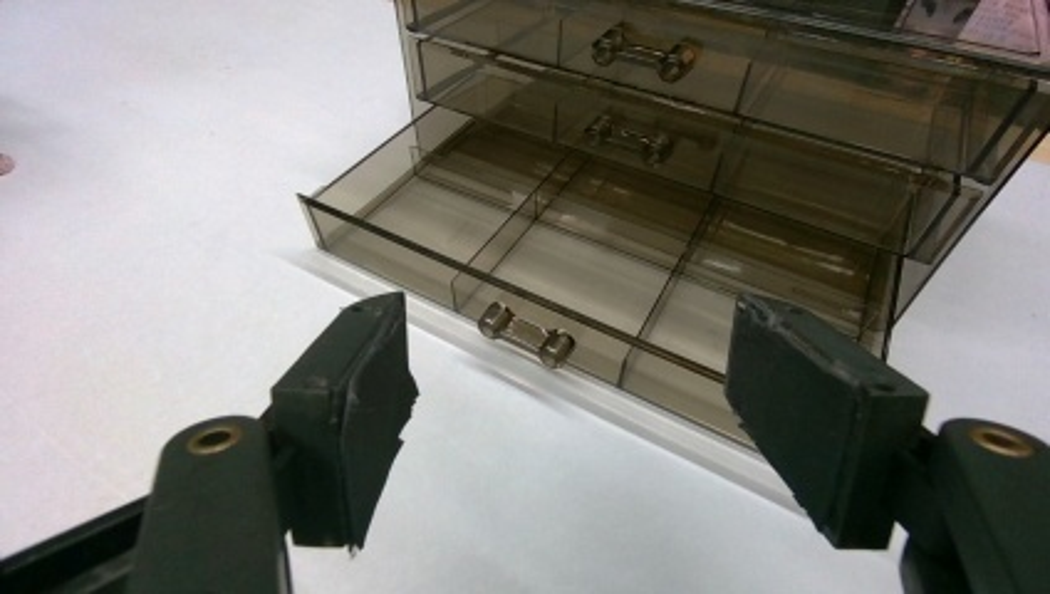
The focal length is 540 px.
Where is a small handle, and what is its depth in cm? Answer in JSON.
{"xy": [548, 342], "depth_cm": 18.6}
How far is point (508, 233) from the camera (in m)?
0.245
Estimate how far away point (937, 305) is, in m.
0.224
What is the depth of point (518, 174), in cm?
28.3
